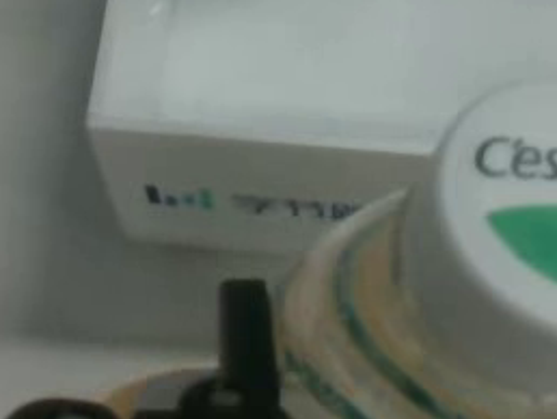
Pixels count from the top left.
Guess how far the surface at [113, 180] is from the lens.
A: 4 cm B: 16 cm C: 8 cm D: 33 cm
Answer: D: 33 cm
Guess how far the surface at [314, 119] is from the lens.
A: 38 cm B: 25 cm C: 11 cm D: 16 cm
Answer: A: 38 cm
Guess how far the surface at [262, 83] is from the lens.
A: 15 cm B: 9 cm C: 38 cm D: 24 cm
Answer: C: 38 cm
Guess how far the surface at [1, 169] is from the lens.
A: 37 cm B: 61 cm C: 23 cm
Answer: A: 37 cm
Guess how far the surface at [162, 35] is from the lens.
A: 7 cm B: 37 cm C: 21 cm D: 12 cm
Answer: B: 37 cm
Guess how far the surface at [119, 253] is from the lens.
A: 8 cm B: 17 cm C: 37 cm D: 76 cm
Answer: C: 37 cm
